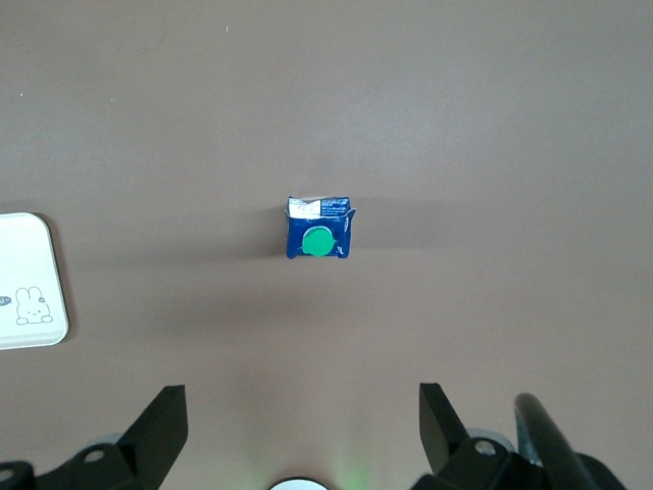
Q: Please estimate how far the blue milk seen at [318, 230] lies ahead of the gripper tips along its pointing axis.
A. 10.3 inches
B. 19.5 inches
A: A
